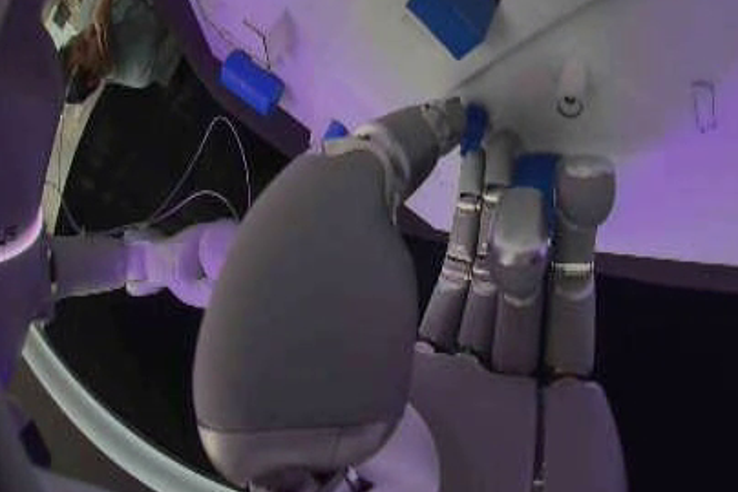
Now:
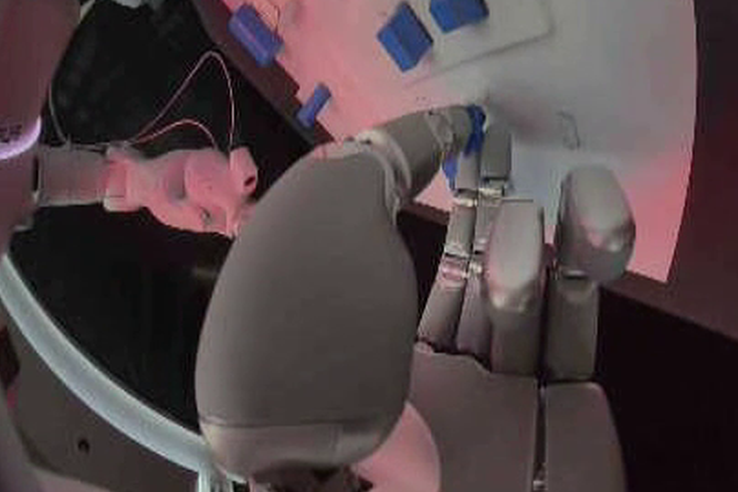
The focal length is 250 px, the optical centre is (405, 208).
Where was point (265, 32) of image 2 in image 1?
[261, 74]
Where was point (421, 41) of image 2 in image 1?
[482, 0]
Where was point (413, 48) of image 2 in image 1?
[474, 12]
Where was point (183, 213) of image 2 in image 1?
[204, 292]
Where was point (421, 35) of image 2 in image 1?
out of view
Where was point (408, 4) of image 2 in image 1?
out of view
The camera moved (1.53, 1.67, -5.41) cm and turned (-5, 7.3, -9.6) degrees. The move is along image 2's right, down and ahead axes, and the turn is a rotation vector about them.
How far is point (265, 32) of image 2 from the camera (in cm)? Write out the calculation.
In image 1: (261, 74)
Lens distortion: too large to triangulate
Depth by eye ≈ 23.0 cm
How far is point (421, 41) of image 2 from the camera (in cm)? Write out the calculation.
In image 1: (482, 0)
Lens distortion: too large to triangulate
Depth by eye ≈ 11.2 cm
